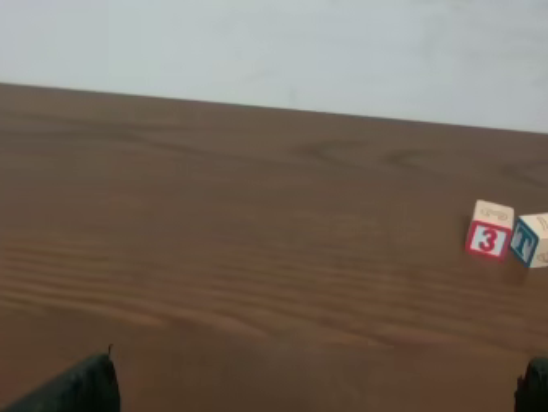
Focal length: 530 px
Operator: Measure the sideways offset of the red-faced cube at (490,229) from the jaws. Use centimeters. Format: JSON Count right as positive.
Robot: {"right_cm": 12.7}
Operator: Still short of the red-faced cube at (490,229) after the jaws advance 20 cm straight ahead? Format: JSON
Robot: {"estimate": true}
